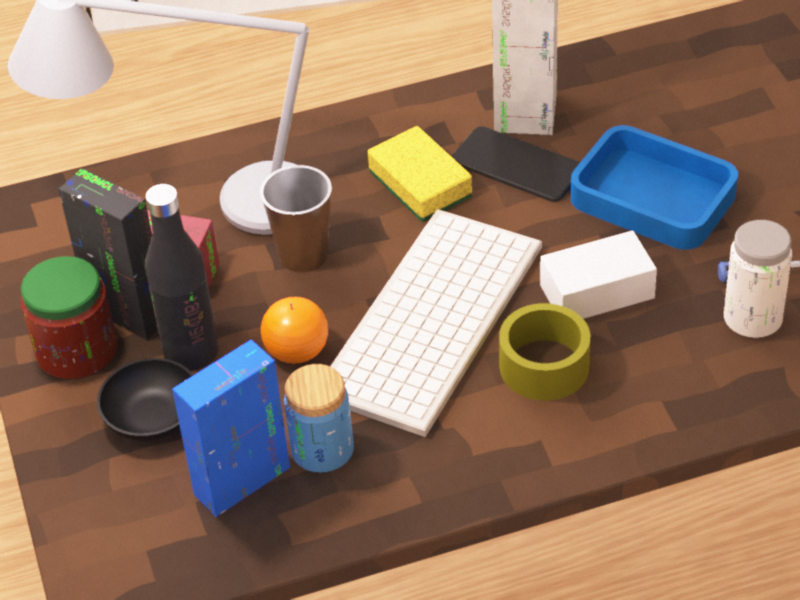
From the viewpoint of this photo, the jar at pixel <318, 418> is 1.87 m away.
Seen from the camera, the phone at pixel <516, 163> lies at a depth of 2.23 m.
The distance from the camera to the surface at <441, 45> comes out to 3.68 m.
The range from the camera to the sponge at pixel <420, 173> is 2.18 m.
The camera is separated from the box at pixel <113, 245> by 1.98 m.
